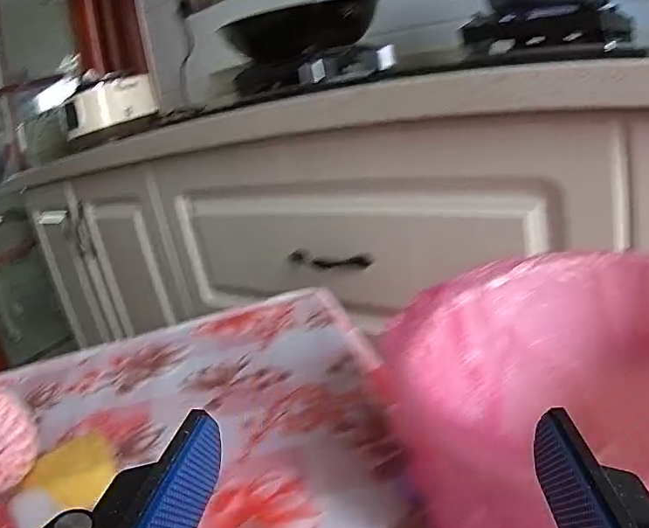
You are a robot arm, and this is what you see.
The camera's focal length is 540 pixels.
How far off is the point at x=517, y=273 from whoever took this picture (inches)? around 13.7 in
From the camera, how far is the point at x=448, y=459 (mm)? around 209 mm
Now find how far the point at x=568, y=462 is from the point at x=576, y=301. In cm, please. around 29.2 cm
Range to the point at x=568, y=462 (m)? around 0.094 m
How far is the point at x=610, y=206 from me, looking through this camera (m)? around 0.446 m
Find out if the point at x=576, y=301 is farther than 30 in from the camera no
